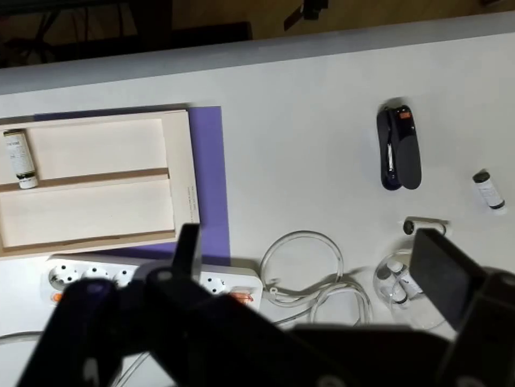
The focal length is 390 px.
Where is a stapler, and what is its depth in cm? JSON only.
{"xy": [398, 143], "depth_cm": 58.0}
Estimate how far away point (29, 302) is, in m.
0.585
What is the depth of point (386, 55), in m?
0.608
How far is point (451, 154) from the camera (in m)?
0.657
